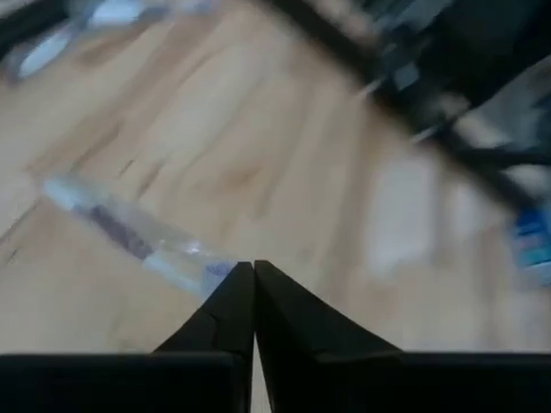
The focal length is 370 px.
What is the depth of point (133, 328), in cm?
24.6
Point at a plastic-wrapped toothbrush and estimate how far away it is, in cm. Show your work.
Location: (171, 254)
Endpoints: (125, 250), (146, 213)
Size in pixels = sqrt((146 - 125)^2 + (250 - 213)^2) = 43 px
Actual size: about 3.3 cm
Distance from the camera = focal length * actual size / size in pixels = 370 * 3.3 / 43 = 28.4 cm
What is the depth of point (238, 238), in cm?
31.8
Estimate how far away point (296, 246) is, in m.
0.34
